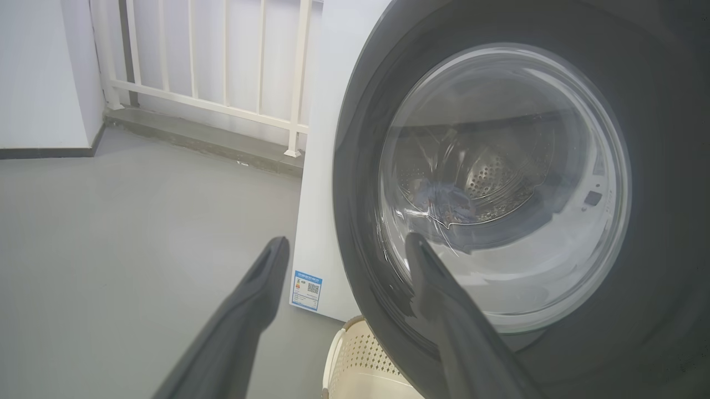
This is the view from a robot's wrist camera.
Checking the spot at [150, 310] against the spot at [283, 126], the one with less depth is the spot at [150, 310].
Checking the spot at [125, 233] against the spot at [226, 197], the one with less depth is the spot at [125, 233].
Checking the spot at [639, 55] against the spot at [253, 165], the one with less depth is the spot at [639, 55].
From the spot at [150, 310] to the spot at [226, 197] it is fifty-seven centimetres.
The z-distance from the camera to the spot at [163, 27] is one hundred twenty-two centimetres.
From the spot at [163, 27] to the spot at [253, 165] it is seventy-six centimetres.
